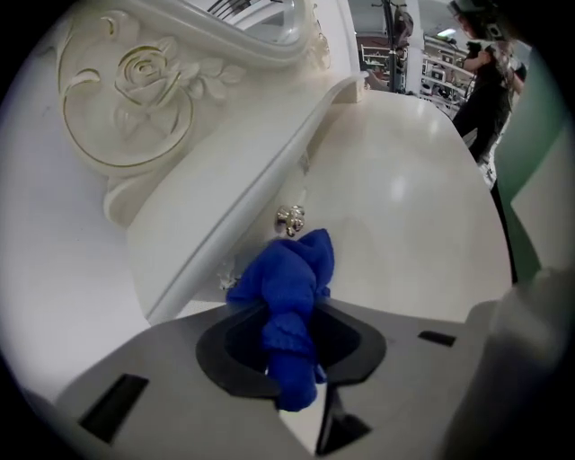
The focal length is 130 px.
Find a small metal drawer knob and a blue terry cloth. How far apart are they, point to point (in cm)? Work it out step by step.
Small metal drawer knob: pixel (290, 217), depth ≈ 11.5 cm
Blue terry cloth: pixel (290, 273), depth ≈ 8.4 cm
Difference across the image ≈ 3.8 cm
Depth difference = 11.5 − 8.4 = 3.1 cm
Total distance = √(difference across the image² + depth difference²) = √(3.8² + 3.1²) = 4.9 cm
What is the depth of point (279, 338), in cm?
6.7
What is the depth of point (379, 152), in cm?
17.9
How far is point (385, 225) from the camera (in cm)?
13.0
